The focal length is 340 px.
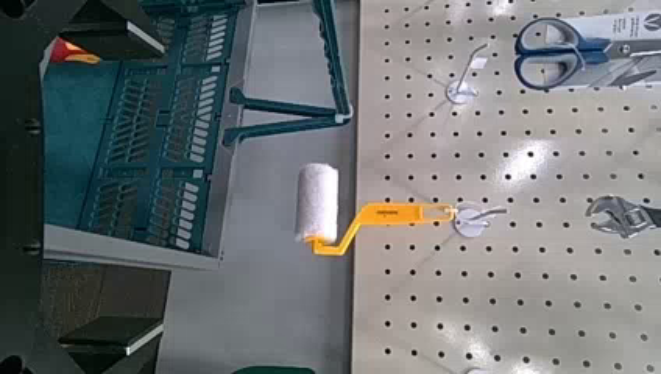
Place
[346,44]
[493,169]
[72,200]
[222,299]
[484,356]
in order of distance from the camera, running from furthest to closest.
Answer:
[346,44], [222,299], [493,169], [484,356], [72,200]

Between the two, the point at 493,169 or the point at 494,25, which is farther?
the point at 494,25

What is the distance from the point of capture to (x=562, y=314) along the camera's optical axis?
359 mm

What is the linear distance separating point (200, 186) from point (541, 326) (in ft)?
1.253

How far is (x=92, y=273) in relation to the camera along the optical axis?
0.344 m

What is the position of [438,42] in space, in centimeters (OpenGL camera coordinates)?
(15.0, 20.6, -47.0)

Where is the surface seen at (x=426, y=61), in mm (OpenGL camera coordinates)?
(131, 177, -465)

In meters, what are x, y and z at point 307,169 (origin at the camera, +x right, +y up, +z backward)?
(-0.024, 0.021, -0.344)

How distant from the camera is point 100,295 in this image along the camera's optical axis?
35.2 cm

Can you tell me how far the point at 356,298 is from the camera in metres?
0.394

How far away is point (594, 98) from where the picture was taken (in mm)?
416

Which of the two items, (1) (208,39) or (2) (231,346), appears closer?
(1) (208,39)

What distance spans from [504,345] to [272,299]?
0.899 feet

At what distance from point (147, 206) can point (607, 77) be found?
478 millimetres

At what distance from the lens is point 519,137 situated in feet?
1.367

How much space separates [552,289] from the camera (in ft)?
1.204

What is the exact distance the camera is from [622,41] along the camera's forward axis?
0.341 m

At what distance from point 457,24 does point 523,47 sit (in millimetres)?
150

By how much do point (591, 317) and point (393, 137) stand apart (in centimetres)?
29.5

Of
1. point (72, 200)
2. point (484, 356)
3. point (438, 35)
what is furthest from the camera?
point (438, 35)

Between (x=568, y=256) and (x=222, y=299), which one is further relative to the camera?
(x=222, y=299)

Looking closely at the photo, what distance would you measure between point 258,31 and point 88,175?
0.356 metres

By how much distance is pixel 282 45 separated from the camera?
54.3 centimetres
